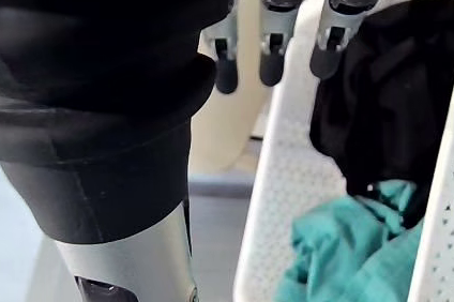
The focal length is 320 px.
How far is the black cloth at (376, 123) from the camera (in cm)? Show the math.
Actual size ~ 17.5 cm
Endpoints: (361, 193), (404, 2)
Apparent size = sqrt((404 - 361)**2 + (193 - 2)**2) = 196 px
Depth = focal length * actual size / apparent size = 320 * 17.5 / 196 = 28.6 cm
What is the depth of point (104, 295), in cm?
7.5
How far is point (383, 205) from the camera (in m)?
0.286
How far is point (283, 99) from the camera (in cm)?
35.5
